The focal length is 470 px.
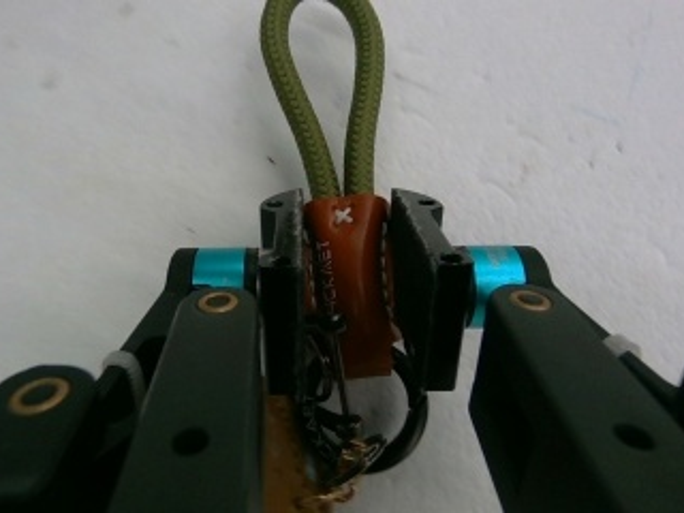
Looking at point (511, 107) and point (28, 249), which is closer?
point (28, 249)

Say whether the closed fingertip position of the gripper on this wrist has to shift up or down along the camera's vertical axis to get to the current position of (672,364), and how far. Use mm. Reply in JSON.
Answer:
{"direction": "down", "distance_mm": 19}

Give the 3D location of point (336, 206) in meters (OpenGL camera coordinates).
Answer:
(-0.001, 0.010, -0.096)

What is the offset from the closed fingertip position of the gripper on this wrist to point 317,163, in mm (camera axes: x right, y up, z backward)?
(-6, 27, 12)

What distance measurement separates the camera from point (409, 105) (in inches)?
5.20

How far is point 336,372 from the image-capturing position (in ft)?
0.295

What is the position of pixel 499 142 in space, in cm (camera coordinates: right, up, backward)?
(4.3, 3.1, -13.1)

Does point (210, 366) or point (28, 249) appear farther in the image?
point (28, 249)

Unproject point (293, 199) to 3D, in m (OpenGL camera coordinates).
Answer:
(-0.010, 0.012, -0.098)

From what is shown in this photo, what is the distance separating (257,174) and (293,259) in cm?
5.0

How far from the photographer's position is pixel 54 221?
0.367 ft

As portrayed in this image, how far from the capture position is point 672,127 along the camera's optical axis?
0.450ft

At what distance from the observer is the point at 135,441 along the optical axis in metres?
0.048

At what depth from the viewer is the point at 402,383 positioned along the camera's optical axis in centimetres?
10.3

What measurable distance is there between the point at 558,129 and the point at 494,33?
0.120 ft

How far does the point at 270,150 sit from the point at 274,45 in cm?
2.8

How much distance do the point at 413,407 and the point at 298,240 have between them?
40mm

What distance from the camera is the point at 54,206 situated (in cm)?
11.3

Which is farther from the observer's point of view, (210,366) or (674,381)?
(674,381)

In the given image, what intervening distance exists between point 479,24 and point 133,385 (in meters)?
0.139

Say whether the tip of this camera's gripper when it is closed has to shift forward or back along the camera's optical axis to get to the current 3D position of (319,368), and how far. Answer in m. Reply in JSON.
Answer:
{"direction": "back", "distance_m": 0.021}

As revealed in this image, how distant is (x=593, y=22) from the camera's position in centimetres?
14.8

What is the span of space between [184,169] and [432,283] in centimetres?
7.5

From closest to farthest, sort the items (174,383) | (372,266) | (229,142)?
(174,383), (372,266), (229,142)

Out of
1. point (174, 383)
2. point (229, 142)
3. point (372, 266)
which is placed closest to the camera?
point (174, 383)

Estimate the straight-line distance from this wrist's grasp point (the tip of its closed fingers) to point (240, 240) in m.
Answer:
0.028

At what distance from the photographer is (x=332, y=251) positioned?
9.4 centimetres
